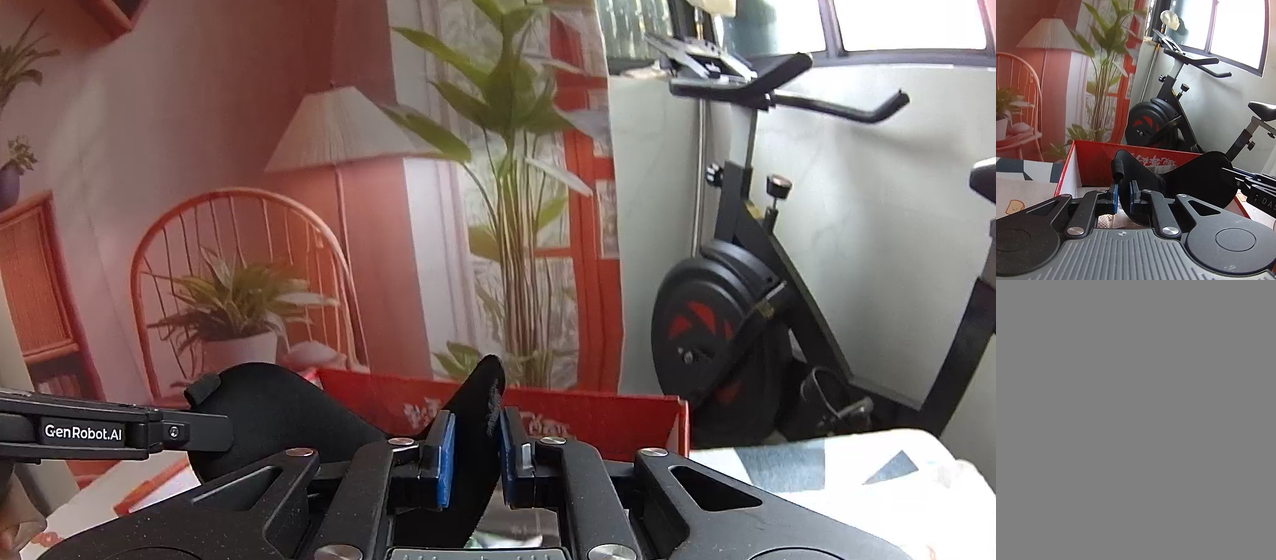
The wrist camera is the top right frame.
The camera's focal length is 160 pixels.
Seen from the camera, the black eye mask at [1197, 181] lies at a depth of 8 inches.
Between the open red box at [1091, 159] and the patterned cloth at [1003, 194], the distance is 9 inches.
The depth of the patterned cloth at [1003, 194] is 10 inches.
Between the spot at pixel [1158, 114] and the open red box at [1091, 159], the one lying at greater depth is the spot at pixel [1158, 114].
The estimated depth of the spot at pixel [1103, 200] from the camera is 4 inches.
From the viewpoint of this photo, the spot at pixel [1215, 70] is 40 inches away.
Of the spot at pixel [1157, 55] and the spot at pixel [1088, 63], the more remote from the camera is the spot at pixel [1157, 55].
